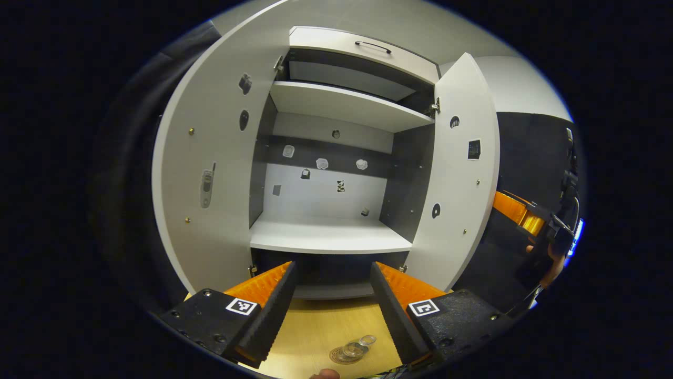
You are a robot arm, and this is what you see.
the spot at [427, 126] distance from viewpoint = 0.44 meters.
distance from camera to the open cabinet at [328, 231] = 0.48 meters.
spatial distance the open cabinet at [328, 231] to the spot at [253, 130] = 0.36 meters.
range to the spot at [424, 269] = 0.34 meters.
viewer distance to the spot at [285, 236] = 0.40 meters.
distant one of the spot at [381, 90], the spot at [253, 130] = The spot at [381, 90].
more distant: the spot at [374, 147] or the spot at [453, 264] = The spot at [374, 147].
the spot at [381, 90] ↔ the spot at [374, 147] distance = 0.28 meters.
